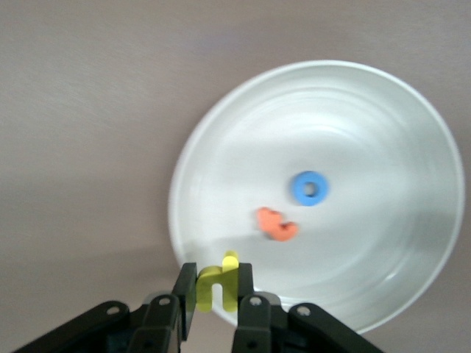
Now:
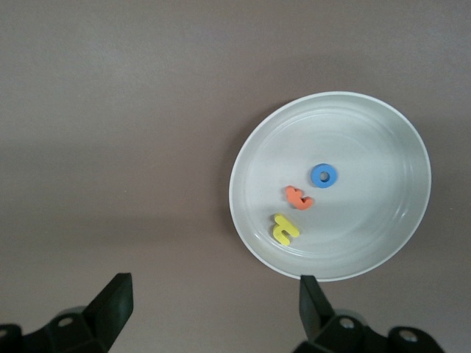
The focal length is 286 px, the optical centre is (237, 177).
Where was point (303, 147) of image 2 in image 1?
[277, 150]
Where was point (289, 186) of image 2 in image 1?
[262, 208]
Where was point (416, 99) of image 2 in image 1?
[427, 73]
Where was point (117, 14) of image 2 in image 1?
out of view
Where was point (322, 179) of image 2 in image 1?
[308, 194]
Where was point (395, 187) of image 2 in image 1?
[410, 197]
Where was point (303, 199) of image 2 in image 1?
[284, 226]
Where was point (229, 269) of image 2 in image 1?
[189, 332]
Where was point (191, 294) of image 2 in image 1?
out of view
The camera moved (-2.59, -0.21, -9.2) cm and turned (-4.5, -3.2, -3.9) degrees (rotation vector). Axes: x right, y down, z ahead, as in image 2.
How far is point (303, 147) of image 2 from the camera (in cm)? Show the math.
In image 1: (277, 150)
Lens distortion: small
With the camera's turn undone = (277, 150) rotated by (4.5, 3.2, 3.9) degrees = (296, 130)
Parallax in y = 130 − 147 = -17 px
Pixels from centre = 130 − 177 = -47 px
Depth = (focal length × move down − pixels from centre × move ahead) ÷ parallax = (286 × (-0.21) − (-47) × (-9.2)) ÷ (-17) = (-60.06 − 432.4) ÷ (-17) = -492.46 ÷ (-17) = 29.0 cm
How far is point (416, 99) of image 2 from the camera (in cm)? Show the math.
In image 1: (427, 73)
Lens distortion: small
With the camera's turn undone = (427, 73) rotated by (4.5, 3.2, 3.9) degrees = (466, 57)
Parallax in x = 466 − 416 = 50 px
Pixels from centre = 466 − 237 = 229 px
Depth = (focal length × move right − pixels from centre × move ahead) ÷ parallax = (286 × (-2.59) − 229 × (-9.2)) ÷ 50 = (-740.74 − (-2106.8)) ÷ 50 = 1366.06 ÷ 50 = 27.3 cm
